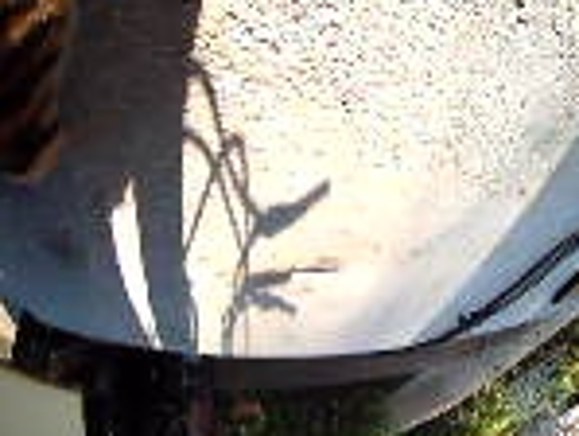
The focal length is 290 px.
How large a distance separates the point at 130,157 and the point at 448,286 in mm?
209

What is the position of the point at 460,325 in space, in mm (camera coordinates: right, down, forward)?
(150, 107, 238)

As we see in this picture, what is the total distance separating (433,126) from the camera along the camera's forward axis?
0.325 ft

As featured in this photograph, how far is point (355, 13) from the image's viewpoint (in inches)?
2.78

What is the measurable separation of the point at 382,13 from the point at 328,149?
1.98 inches

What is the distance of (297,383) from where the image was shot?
5.422 feet

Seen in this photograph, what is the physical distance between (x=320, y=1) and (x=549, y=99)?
0.12 meters

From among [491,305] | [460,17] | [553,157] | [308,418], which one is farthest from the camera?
[308,418]

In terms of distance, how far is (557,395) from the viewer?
2.70 m

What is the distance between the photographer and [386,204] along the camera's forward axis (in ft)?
0.41

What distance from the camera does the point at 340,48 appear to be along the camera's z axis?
0.08m

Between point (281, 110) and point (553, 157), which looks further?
point (553, 157)

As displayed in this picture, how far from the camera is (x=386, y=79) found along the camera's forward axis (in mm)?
85

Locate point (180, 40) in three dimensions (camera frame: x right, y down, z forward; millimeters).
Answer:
(-34, -47, 74)

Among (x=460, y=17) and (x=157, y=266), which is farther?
(x=157, y=266)

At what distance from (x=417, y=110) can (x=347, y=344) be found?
0.674ft

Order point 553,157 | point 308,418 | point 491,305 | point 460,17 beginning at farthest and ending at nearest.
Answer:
point 308,418 → point 491,305 → point 553,157 → point 460,17

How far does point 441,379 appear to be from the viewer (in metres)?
2.29

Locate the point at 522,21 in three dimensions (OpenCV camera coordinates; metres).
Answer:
(0.081, -0.072, 0.067)

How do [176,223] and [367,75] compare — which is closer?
[367,75]

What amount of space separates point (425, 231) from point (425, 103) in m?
0.08

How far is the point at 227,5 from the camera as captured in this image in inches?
2.70

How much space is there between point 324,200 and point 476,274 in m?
0.15
